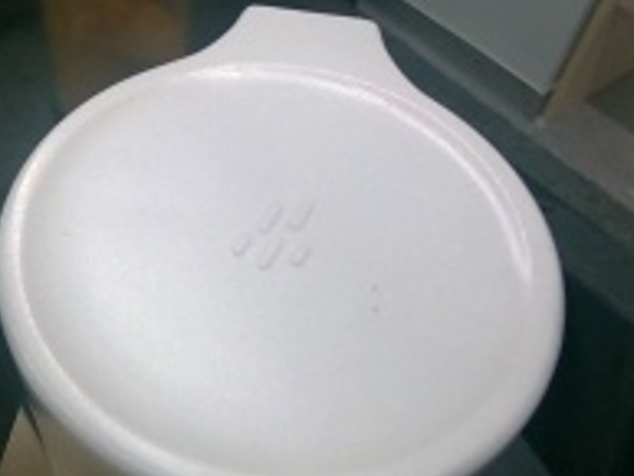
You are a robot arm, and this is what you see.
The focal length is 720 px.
Comparing how far the spot at (225, 142) and the spot at (169, 457) are from the camera, the nearer is the spot at (169, 457).
Measured from the camera, the spot at (290, 77) is 0.103m away.
From the lens, the spot at (21, 277) is about 0.075m away.
Taking depth into account, the spot at (21, 277) and the spot at (169, 457) are 0.026m apart.
The image puts the spot at (14, 238) at a depth of 0.078m.
The nearer to the camera, of the spot at (550, 34) and the spot at (425, 329), is the spot at (425, 329).
The Euclidean distance from the spot at (225, 142) to the spot at (550, 34) measures 1.987m.
A string stretched from the spot at (425, 329) to the spot at (290, 77) would measure 0.042m.
